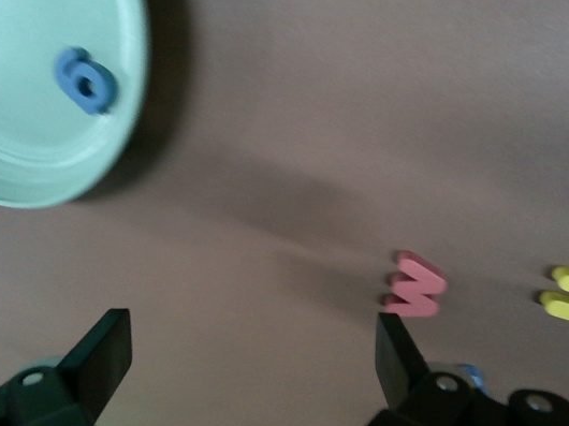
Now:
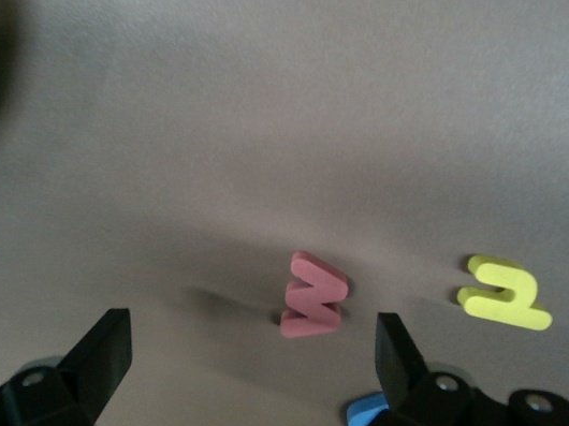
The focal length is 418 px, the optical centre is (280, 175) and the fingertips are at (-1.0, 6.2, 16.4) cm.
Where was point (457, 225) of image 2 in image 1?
[547, 241]
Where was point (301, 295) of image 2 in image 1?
[405, 286]
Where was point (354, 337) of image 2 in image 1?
[448, 321]
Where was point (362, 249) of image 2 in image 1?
[460, 254]
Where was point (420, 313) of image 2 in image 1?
[505, 309]
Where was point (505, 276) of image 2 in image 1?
out of view
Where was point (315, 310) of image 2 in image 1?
[416, 298]
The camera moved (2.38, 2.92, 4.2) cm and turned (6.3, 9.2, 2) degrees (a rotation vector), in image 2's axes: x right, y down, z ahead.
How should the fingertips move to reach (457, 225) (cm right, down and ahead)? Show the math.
In image 1: (547, 241)
Lens distortion: small
Corrected for the turn = (547, 241) rotated by (-6.3, -9.2, -2) degrees = (468, 274)
Shift in y = 274 - 225 = 49 px
Pixels from centre = 274 - 175 = 99 px
Depth = (focal length * move down - pixels from centre * move ahead) / shift = (418 * 2.92 - 99 * 4.2) / 49 = (1220.56 - 415.8) / 49 = 804.76 / 49 = 16.4 cm
Right of the camera = (x - centre x) * depth / focal length = (457 - 280) * 16.4 / 418 = 6.9 cm
Down from the camera = (y - centre y) * depth / focal length = (225 - 175) * 16.4 / 418 = 2.0 cm
Offset = (right, down, depth) - fingertips = (6.9, 2.0, 16.4) - (-1.0, 6.2, 16.4) = (7.9, -4.2, 0.0) cm
Would closing now pinch that exact spot? no
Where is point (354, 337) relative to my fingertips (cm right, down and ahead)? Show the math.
In image 1: (448, 321)
Lens distortion: small
Corrected for the turn = (448, 321) rotated by (-6.3, -9.2, -2) degrees = (385, 361)
Shift in x = 385 - 354 = 31 px
Pixels from centre = 385 - 280 = 105 px
Depth = (focal length * move right - pixels from centre * move ahead) / shift = (418 * 2.38 - 105 * 4.2) / 31 = (994.84 - 441) / 31 = 553.84 / 31 = 17.9 cm
Right of the camera = (x - centre x) * depth / focal length = (354 - 280) * 17.9 / 418 = 3.2 cm
Down from the camera = (y - centre y) * depth / focal length = (337 - 175) * 17.9 / 418 = 6.9 cm
Offset = (right, down, depth) - fingertips = (3.2, 6.9, 17.9) - (-1.0, 6.2, 16.4) = (4.2, 0.7, 1.5) cm
Would closing now pinch that exact spot? maybe
